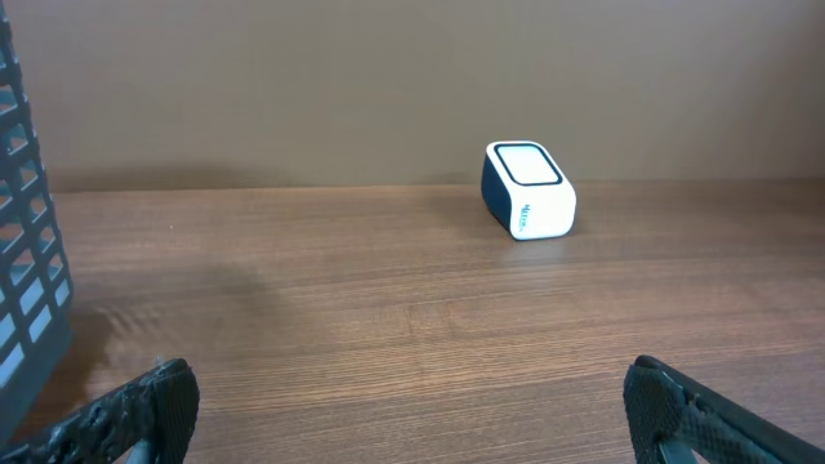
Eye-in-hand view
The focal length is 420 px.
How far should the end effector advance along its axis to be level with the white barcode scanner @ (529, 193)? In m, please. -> 0.388 m
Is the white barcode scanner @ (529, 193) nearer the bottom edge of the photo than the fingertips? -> no
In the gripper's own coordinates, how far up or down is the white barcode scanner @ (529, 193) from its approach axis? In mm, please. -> 101 mm down
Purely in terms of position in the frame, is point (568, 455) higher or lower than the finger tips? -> lower
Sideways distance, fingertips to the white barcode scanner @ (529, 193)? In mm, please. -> 133 mm to the right
